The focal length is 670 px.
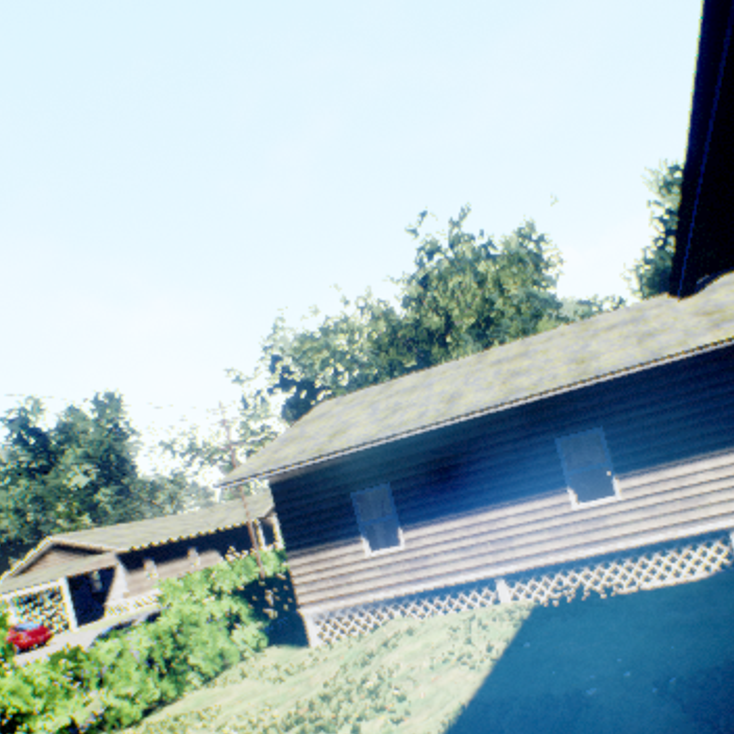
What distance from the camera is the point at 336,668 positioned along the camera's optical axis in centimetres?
1101

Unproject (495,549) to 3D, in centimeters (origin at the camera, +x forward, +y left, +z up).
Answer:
(1422, -287, -409)

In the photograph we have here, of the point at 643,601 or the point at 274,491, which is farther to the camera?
the point at 274,491

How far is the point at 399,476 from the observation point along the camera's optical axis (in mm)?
15313

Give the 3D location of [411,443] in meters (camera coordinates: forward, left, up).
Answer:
(15.27, -1.07, -1.81)

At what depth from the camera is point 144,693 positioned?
529 inches

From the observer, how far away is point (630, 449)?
523 inches

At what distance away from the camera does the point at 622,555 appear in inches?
520

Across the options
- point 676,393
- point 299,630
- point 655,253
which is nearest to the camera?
point 676,393

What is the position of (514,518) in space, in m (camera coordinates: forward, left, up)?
(14.13, -3.26, -3.36)

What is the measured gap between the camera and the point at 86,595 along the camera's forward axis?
48.9m

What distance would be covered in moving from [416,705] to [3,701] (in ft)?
26.3

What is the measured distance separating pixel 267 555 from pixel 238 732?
3866 cm

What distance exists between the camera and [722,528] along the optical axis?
40.8 ft

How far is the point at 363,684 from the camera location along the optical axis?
29.2ft

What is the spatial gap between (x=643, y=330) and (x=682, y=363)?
6.20 ft

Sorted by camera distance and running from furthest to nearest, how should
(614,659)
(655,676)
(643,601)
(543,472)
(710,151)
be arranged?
(543,472)
(643,601)
(614,659)
(655,676)
(710,151)

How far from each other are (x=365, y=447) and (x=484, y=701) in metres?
8.22

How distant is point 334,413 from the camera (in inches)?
755

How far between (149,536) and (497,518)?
42.9 metres

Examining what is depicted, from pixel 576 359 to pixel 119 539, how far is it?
44.1 m

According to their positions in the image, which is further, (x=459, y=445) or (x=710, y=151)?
(x=459, y=445)

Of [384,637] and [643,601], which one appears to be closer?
[643,601]
